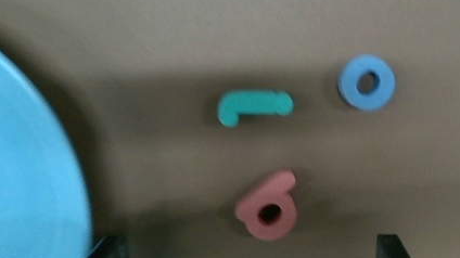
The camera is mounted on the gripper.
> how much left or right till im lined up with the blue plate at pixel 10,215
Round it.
11 cm left.
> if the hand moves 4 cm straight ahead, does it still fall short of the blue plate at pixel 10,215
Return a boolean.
False
